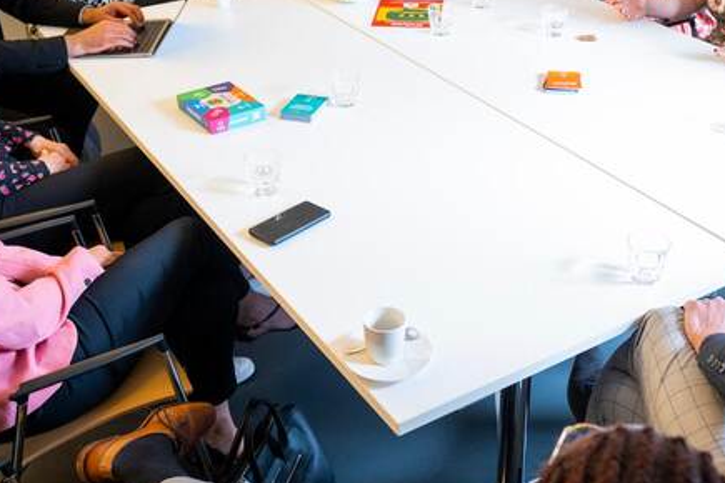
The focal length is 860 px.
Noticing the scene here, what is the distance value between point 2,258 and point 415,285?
3.14 ft

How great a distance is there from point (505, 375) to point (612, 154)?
83 centimetres

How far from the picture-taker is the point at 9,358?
1768 millimetres

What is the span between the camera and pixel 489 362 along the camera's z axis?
1.43 meters

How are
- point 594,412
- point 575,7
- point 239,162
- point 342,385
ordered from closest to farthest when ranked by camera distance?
point 594,412
point 239,162
point 342,385
point 575,7

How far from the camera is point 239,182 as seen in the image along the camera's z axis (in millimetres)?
2000

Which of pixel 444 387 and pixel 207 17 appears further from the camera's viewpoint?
pixel 207 17

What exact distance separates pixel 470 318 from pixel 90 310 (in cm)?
86

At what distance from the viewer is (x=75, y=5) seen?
326cm

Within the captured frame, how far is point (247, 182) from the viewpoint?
1990 mm

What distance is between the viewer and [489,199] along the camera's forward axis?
187cm

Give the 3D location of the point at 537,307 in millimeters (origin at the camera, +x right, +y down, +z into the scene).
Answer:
(318, 119, 1545)

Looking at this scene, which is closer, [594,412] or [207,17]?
[594,412]

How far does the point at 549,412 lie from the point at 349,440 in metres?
0.55

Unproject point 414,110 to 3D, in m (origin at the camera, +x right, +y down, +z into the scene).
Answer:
(0.14, -0.35, 2.30)

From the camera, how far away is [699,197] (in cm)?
184

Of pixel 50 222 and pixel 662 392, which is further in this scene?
pixel 50 222

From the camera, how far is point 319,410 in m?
2.39

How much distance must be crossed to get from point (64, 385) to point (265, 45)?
4.58 feet

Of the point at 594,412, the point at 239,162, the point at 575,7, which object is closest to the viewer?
the point at 594,412

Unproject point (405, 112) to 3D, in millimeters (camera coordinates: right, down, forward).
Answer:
(118, -347, 2295)

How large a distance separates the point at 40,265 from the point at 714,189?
5.00ft

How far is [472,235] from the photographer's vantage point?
5.75 feet
